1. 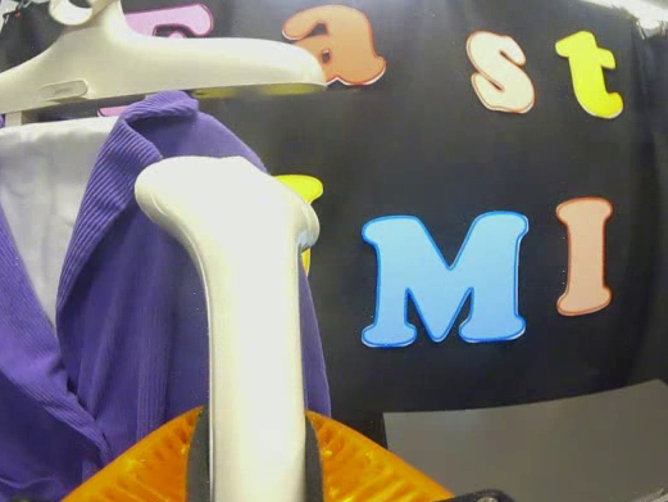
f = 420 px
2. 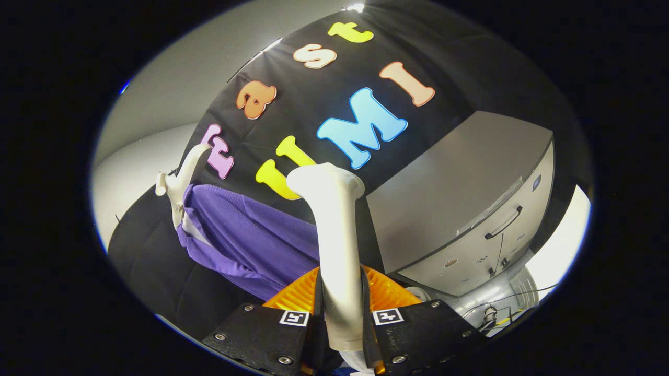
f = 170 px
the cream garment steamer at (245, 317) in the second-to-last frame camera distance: 0.128 m
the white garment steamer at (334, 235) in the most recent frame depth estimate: 0.128 m
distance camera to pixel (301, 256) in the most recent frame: 0.332 m
